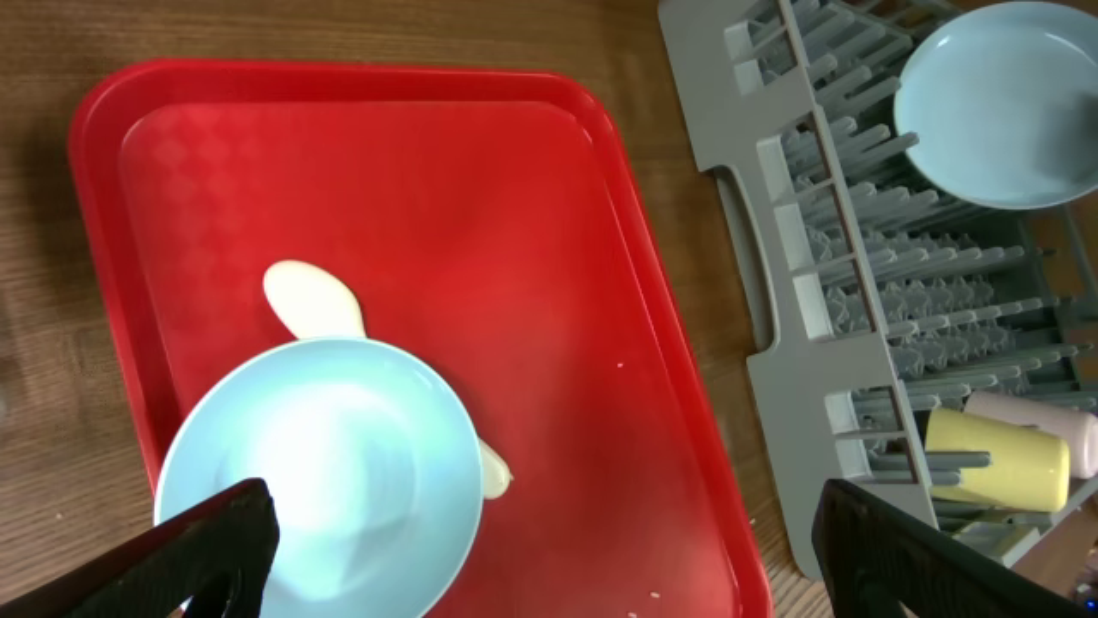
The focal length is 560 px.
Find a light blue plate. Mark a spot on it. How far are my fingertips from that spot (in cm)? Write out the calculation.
Where the fingertips would meet: pixel (544, 507), depth ~ 9.5 cm
Light blue plate: pixel (333, 419), depth ~ 25.1 cm
Forward = object depth - fingertip depth = 25.1 - 9.5 = 15.6 cm
Right of the fingertips ~ -9.7 cm
Down from the fingertips ~ 1.6 cm
Distance = sqrt(forward**2 + right**2 + down**2) = sqrt(15.6**2 + (-9.7)**2 + 1.6**2) = 18.4 cm
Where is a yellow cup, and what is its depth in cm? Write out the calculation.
Location: (1023, 479)
Edge pixels: (991, 503), (1003, 422)
Apparent span = sqrt((1003 - 991)**2 + (503 - 422)**2) = 82 px
Actual span ~ 6.0 cm
Distance from the camera = focal length * actual span / apparent span = 560 * 6.0 / 82 = 41.0 cm
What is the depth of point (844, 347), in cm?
36.4
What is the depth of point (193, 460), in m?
0.199
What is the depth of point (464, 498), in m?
0.247
